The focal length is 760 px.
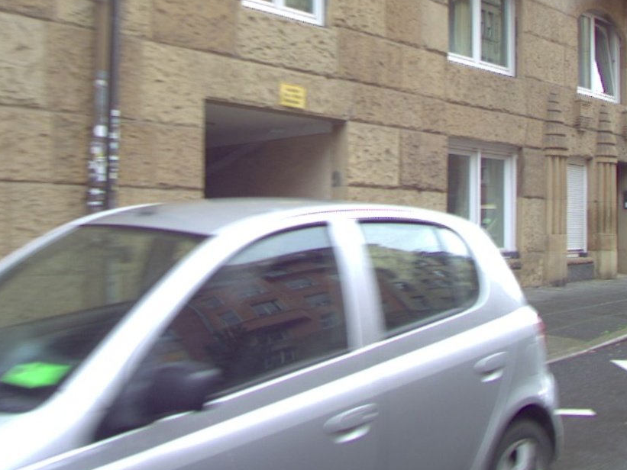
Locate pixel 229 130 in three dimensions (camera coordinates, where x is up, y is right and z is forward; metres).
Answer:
(1.45, -1.21, 10.74)

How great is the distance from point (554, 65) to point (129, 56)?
8185 millimetres

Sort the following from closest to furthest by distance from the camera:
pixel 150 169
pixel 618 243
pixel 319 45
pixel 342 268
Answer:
pixel 342 268 → pixel 150 169 → pixel 319 45 → pixel 618 243

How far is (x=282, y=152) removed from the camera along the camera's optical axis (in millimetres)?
10098

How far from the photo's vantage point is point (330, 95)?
8962mm

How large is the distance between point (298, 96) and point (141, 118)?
6.91 ft

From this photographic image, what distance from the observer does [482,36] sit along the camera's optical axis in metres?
12.5

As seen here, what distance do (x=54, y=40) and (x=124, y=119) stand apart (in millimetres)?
947

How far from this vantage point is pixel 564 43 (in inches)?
511

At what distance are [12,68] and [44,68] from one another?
0.31 m

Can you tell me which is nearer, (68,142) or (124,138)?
(68,142)

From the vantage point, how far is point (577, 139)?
13350 millimetres

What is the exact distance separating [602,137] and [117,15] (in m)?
10.0

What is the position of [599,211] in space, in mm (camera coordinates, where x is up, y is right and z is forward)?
(428, 5140, 14173)

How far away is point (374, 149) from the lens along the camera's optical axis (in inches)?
376

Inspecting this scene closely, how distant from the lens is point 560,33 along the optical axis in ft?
42.3

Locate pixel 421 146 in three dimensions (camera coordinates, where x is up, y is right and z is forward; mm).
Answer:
(1138, 1414, 10225)

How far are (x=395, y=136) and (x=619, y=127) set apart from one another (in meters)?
6.60

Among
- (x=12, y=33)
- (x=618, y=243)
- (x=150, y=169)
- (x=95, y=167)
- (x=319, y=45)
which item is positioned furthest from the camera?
(x=618, y=243)

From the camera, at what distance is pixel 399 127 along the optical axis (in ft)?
32.6

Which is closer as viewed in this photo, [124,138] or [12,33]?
[12,33]

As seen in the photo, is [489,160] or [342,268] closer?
[342,268]

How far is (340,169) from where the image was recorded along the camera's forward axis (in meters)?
9.38
